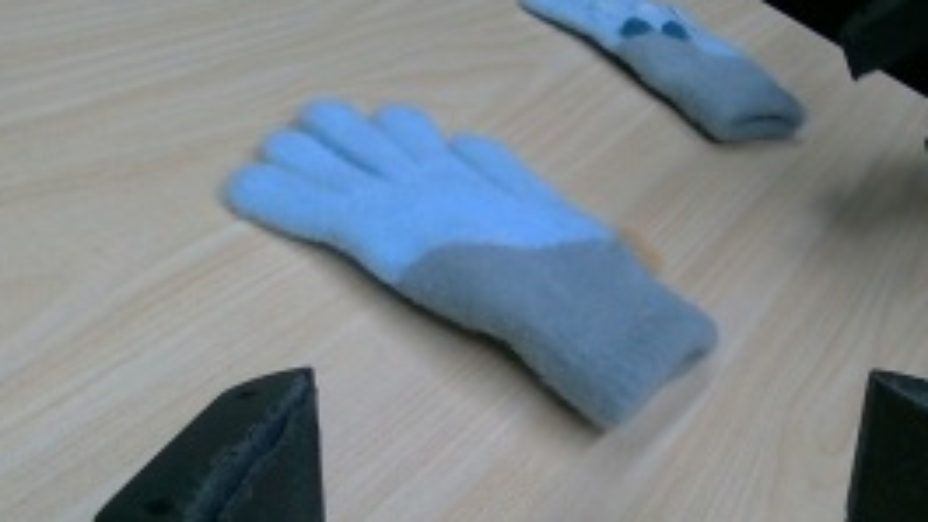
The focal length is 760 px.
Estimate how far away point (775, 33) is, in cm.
41.1
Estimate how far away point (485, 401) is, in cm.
18.5
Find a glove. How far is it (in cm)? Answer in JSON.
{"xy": [421, 201], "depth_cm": 21.0}
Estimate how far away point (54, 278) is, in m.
0.170
